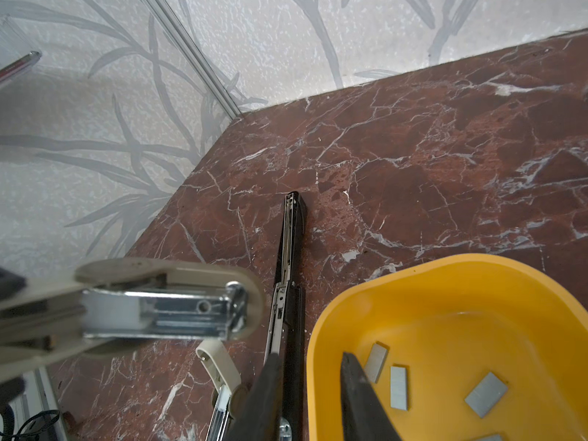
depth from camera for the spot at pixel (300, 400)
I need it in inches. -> 9.0 inches
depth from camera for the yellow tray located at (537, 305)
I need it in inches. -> 5.8 inches
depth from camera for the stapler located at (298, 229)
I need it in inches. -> 13.2 inches
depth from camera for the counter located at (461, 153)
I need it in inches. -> 11.6 inches
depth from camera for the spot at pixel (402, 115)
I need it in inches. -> 15.4 inches
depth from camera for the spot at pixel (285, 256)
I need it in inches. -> 12.2 inches
